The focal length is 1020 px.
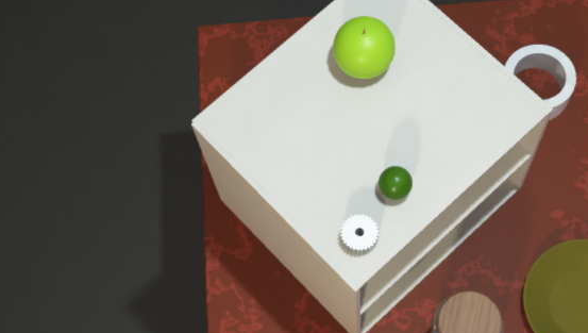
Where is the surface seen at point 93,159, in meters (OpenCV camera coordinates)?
(-0.433, -0.016, 2.197)

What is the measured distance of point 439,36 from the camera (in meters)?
1.264

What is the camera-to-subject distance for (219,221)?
1479 millimetres

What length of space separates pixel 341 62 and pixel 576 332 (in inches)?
20.08

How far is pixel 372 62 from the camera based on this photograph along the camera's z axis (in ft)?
3.924

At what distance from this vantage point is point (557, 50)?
1492 mm

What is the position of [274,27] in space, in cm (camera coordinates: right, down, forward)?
(-3.0, -21.7, 159.2)

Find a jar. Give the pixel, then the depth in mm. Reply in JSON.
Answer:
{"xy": [465, 332], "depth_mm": 1262}

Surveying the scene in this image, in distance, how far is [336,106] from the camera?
123.8cm

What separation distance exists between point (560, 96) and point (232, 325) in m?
0.572

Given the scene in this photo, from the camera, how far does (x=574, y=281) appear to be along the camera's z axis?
1.407 meters

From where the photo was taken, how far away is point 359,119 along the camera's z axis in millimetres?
1229

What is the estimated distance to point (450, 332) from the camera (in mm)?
1263
